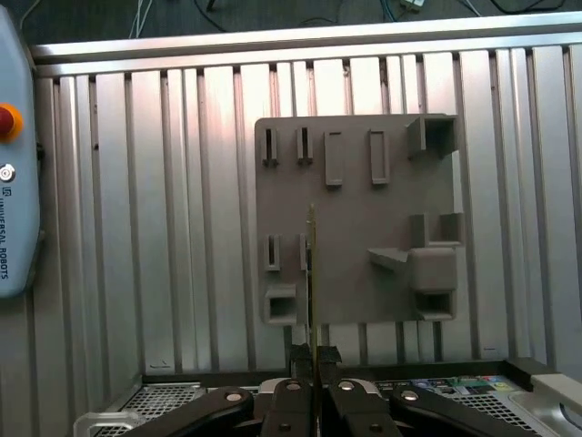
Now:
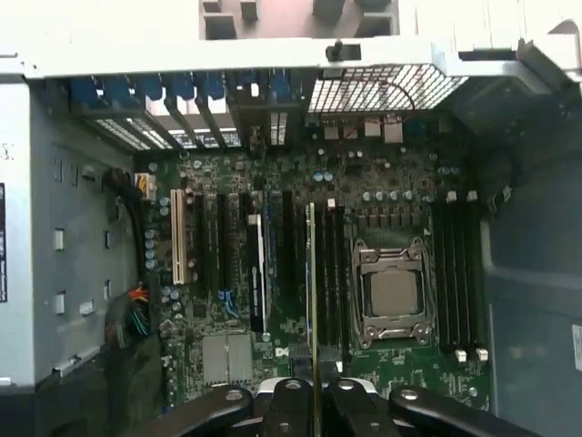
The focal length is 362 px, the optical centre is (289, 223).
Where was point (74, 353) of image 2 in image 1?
out of view
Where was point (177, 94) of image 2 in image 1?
out of view
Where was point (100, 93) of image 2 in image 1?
out of view
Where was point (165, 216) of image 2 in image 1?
out of view
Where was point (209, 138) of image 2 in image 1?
hidden
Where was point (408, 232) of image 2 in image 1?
out of view
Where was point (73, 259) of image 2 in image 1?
out of view
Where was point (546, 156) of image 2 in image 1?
out of view
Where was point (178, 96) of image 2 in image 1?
out of view
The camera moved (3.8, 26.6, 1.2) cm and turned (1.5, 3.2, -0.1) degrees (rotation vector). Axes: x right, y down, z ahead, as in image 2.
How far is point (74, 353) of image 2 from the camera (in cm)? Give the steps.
In image 1: out of view, so can't triangulate
Estimated depth ≈ 22.5 cm
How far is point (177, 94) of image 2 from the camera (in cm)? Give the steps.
In image 1: out of view, so can't triangulate
Estimated depth ≈ 22.8 cm
